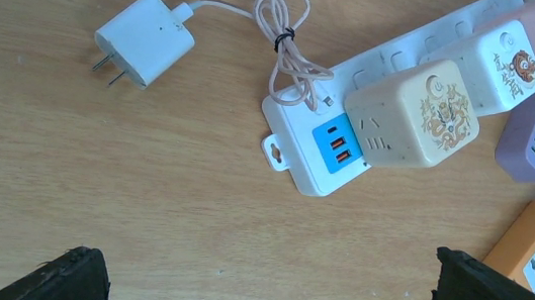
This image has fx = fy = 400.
Scanning the photo from its left edge to its right, does the centre come before or after the beige cube adapter @ x=412, y=119?
a. before b. after
a
A puck slides from the beige cube adapter @ x=412, y=119 horizontally toward the right border of the image. Will it go over the image's central vertical line?
a. no b. yes
a
From which side of the photo should a sideways-moving cover start so that the white power strip @ x=292, y=150 stays visible longer than the plug @ x=146, y=37, right or left?
a. right b. left
b
